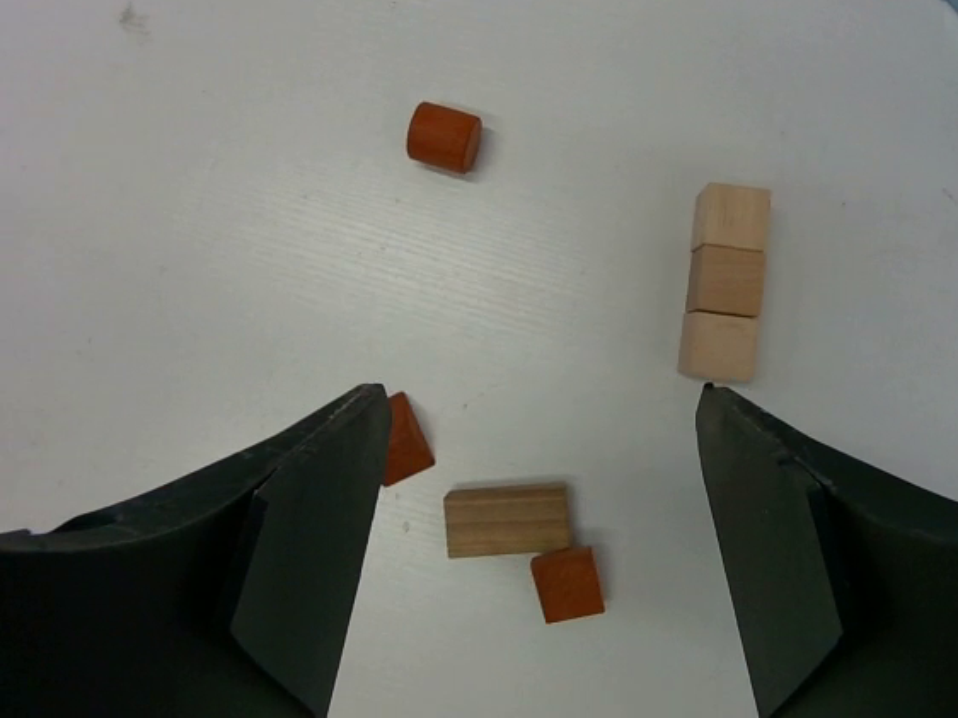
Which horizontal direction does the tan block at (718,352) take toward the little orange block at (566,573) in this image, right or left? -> Left
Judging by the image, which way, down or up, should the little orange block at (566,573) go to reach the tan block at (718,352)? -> Up
